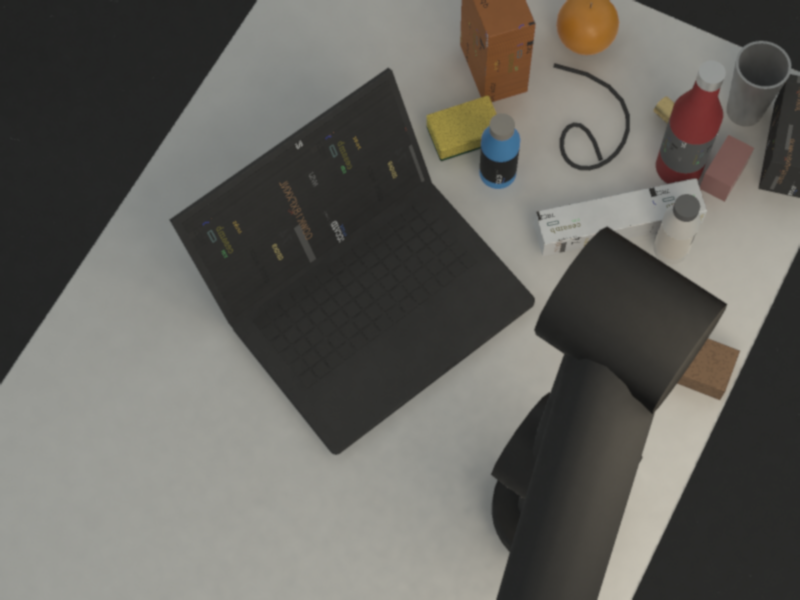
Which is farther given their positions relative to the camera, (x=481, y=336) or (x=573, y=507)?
(x=481, y=336)

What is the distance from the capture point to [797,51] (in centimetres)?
274.7

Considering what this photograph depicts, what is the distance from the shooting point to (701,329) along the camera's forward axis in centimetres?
110.2

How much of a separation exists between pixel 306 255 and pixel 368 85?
22.7 cm

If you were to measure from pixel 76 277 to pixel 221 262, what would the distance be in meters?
0.222

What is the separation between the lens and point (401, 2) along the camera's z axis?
6.275 feet

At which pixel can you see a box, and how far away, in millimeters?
(611, 212), 1751 millimeters

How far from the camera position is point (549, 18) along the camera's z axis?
1.898 m

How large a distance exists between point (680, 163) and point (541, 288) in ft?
0.748

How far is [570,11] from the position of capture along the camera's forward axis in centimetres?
182.2

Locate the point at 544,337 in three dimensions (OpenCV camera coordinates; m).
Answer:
(0.118, 0.031, 1.162)

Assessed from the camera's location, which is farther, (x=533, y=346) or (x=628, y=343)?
(x=533, y=346)

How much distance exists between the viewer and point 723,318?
68.33 inches

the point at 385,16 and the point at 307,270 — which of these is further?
the point at 385,16

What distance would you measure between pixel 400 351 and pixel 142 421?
31.9 centimetres

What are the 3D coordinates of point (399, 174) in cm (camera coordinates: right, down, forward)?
(-0.1, -15.5, 175.8)

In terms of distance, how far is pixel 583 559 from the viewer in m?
1.171

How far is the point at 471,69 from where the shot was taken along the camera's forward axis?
186.0cm
